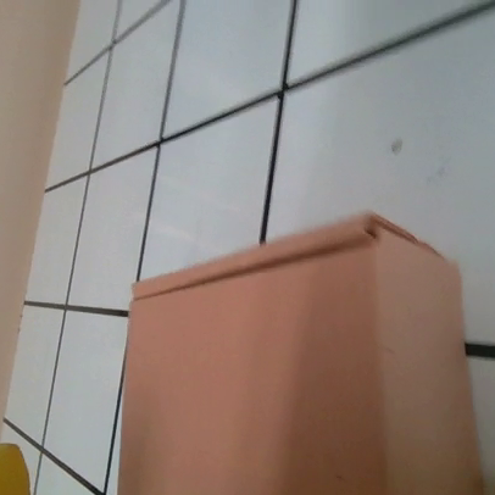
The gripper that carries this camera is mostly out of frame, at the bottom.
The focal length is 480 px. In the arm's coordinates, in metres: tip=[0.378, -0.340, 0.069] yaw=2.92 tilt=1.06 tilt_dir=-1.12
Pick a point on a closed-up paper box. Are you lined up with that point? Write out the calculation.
Closed-up paper box: at (295, 416)
Where the gripper would land if it went straight down: (326, 467)
Error right in the image ≈ -0.009 m
Error up in the image ≈ 0.011 m
Image right, in the arm's axes = (cos(yaw), sin(yaw)) = (cos(2.92), sin(2.92)) = (-0.976, 0.220)
Image up, in the arm's axes = (-sin(yaw), cos(yaw)) = (-0.220, -0.976)
Move = error right · image right + error up · image up = -0.009 · (-0.976, 0.220) + 0.011 · (-0.220, -0.976) = (0.006, -0.013) m
New position = tip + move = (0.378, -0.340) + (0.006, -0.013) = (0.384, -0.353) m
Distance to move = √(0.006² + (-0.013)²) = 0.014 m
Lined up (within 0.02 m)? 0.014 < 0.02, so yes
